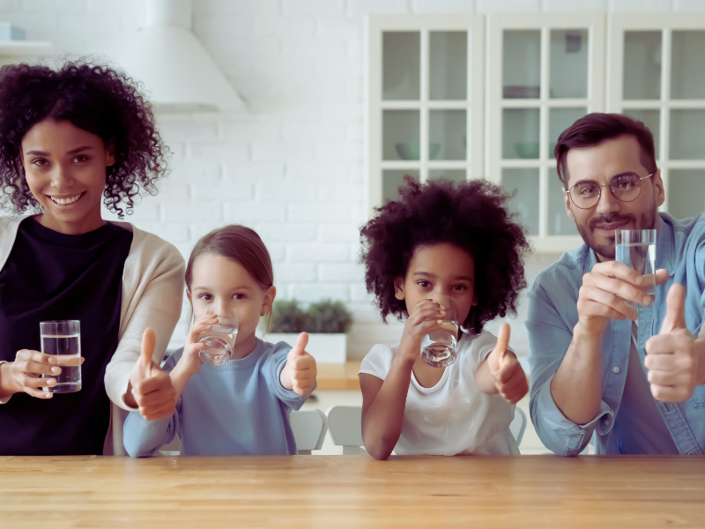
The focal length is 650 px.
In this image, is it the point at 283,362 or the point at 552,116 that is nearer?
the point at 283,362

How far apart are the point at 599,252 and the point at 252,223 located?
2.12 m

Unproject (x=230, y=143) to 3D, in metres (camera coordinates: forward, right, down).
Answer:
(3.30, -0.62, -0.62)

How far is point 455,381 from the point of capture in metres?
1.43

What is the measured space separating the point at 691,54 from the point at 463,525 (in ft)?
9.28

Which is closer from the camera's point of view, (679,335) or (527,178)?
(679,335)

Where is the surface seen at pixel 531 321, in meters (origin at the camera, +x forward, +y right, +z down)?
(1.45, 0.40, 0.13)

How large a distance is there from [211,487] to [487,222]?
0.84 meters

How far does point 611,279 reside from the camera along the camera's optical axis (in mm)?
1081

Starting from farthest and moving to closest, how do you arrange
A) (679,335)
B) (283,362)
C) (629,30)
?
(629,30) → (283,362) → (679,335)

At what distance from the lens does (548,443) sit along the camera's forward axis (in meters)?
1.32

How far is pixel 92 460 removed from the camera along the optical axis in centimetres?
123

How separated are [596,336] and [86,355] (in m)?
1.03

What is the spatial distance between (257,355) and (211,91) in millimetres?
1697

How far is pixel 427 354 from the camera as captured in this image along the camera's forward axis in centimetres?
123

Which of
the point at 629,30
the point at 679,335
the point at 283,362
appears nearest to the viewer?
the point at 679,335

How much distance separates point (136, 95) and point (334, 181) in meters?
1.70

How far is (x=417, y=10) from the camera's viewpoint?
3.20 metres

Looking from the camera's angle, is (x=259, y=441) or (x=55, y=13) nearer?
(x=259, y=441)

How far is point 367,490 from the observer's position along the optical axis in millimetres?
1050

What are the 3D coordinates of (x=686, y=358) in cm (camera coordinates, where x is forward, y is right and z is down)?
(97, 50, 14)

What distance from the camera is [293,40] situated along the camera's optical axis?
326 cm

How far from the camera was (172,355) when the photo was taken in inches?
57.6
